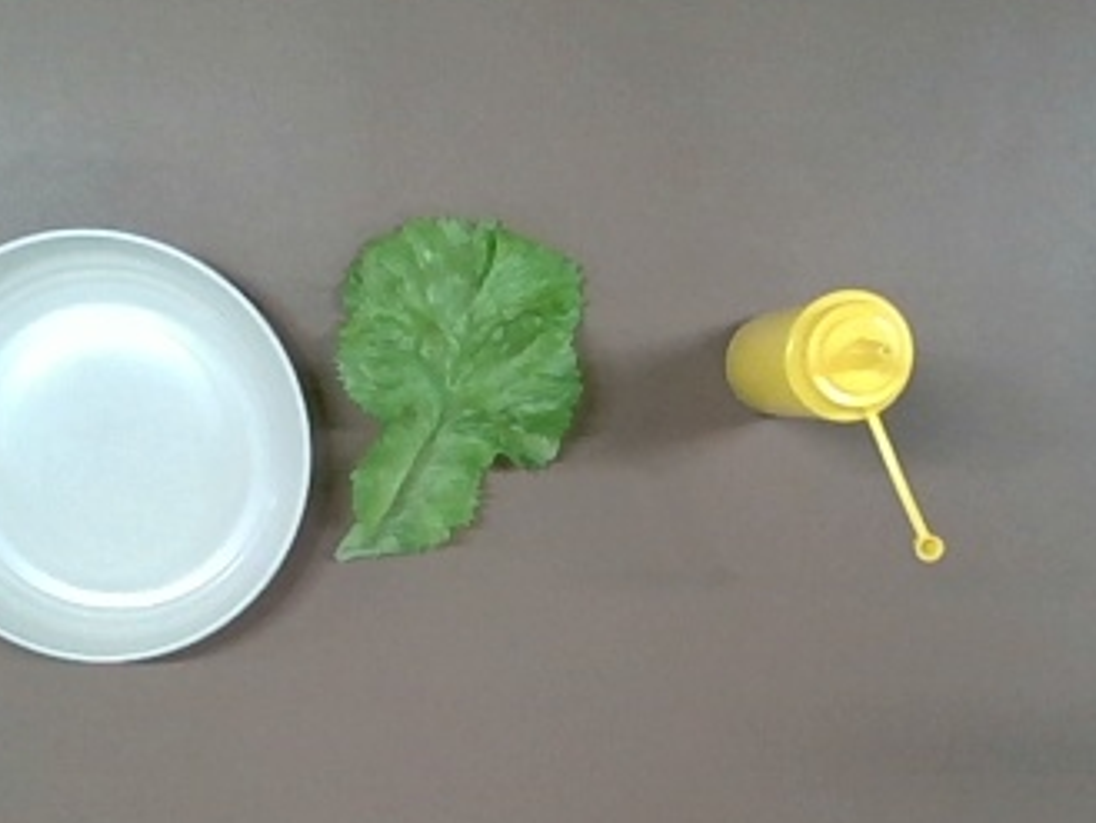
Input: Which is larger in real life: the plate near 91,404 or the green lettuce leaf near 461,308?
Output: plate
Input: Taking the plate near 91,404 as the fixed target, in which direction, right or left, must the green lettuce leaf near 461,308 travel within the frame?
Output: left
